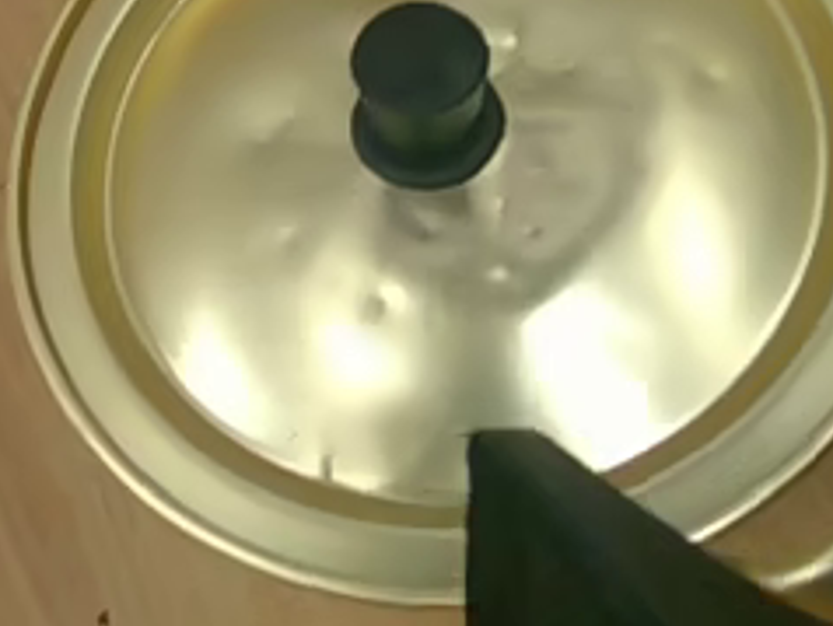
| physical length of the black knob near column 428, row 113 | 33 mm |
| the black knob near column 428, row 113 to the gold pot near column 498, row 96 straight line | 30 mm |
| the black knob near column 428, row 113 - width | 23 mm |
